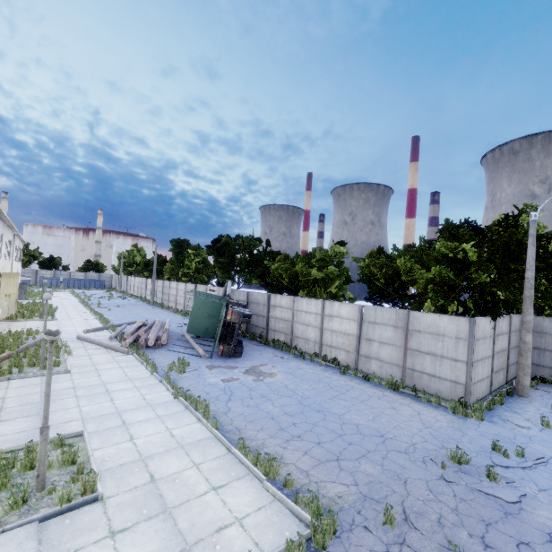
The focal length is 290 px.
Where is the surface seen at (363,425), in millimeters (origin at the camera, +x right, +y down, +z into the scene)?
(3014, 5166, 9776)

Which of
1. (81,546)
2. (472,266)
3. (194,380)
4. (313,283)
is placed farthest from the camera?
(313,283)

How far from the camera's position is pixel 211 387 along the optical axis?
12251mm

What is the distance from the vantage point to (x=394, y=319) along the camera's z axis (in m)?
14.9

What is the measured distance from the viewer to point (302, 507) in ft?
19.5

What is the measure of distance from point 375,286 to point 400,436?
11.8 m

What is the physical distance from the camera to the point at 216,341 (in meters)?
16.2

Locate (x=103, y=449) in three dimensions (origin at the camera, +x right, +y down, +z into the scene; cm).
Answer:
(-454, 459, 752)

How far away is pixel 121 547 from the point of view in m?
4.85

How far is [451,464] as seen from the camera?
781 cm

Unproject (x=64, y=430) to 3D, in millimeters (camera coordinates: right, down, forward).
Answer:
(-6102, 4497, 8270)

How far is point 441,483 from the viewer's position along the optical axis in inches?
277

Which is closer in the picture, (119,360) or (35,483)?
(35,483)

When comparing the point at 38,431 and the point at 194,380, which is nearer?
the point at 38,431

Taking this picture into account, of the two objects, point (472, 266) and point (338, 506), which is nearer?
point (338, 506)

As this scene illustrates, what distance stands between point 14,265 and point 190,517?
41.5 meters

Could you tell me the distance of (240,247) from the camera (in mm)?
35587

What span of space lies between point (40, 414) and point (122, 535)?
6.19m

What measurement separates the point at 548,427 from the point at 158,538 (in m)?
13.3

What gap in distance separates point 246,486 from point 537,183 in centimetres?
9220

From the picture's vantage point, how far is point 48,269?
226 feet

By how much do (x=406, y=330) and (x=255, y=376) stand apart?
788cm

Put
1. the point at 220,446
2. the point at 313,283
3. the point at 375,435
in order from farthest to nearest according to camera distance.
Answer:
the point at 313,283 → the point at 375,435 → the point at 220,446
